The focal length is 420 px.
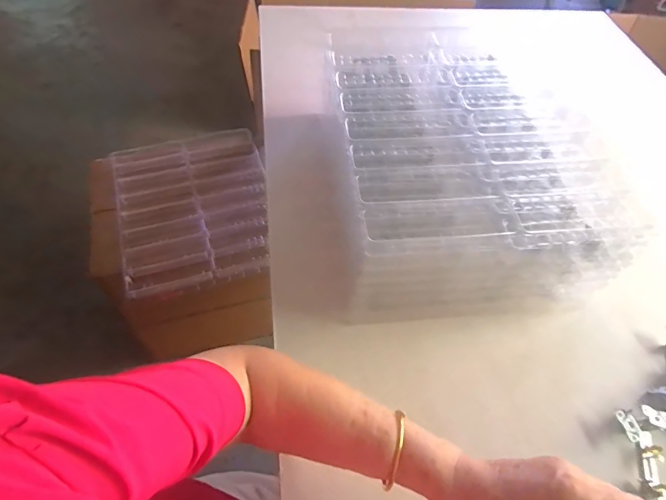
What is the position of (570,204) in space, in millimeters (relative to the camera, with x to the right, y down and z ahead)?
(288, -55, 510)

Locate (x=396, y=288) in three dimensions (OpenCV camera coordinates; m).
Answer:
(0.076, 0.045, 0.501)

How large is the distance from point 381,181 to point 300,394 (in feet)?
0.888

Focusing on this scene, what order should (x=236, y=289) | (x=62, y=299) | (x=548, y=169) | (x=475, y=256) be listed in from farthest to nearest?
(x=62, y=299) → (x=236, y=289) → (x=548, y=169) → (x=475, y=256)

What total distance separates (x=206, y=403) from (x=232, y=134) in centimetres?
90.7

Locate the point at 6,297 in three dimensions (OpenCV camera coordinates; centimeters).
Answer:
(-104.1, 15.0, 134.7)

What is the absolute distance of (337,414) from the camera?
1.201ft

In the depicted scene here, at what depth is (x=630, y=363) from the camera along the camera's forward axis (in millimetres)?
545

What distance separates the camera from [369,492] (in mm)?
425

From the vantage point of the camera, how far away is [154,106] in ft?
6.706

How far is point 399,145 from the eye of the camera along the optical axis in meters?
0.556

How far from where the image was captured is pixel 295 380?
0.383m

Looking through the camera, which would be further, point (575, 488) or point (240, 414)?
point (240, 414)

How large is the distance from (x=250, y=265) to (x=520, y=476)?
679 millimetres

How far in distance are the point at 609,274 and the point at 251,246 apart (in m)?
0.670

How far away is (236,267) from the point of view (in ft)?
2.877

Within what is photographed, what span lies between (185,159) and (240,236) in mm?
265

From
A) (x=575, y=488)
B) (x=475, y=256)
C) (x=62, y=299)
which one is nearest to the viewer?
(x=575, y=488)

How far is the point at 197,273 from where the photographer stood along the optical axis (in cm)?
86.9

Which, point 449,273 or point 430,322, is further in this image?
point 430,322

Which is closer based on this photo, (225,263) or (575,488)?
(575,488)

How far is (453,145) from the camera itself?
560 mm

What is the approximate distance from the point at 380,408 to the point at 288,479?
146 millimetres
